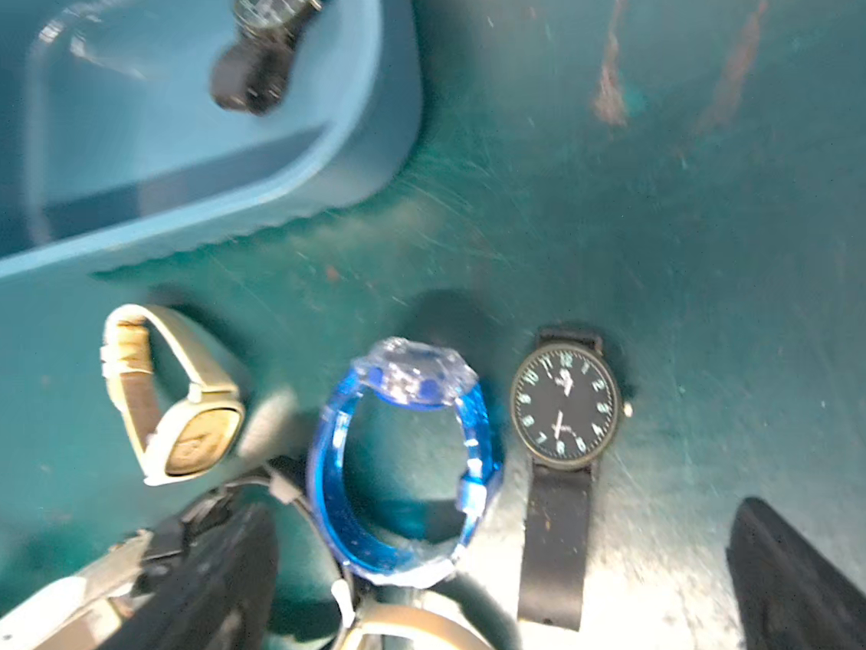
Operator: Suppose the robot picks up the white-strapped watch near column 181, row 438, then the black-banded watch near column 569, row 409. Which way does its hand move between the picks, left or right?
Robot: right
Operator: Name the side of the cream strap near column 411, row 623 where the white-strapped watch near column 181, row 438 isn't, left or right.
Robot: right
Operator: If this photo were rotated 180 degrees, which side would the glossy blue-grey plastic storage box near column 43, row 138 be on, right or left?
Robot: right
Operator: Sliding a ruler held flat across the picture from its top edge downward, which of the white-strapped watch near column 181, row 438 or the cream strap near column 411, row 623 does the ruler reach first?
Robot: the white-strapped watch
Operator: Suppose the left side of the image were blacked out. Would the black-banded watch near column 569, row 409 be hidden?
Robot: no
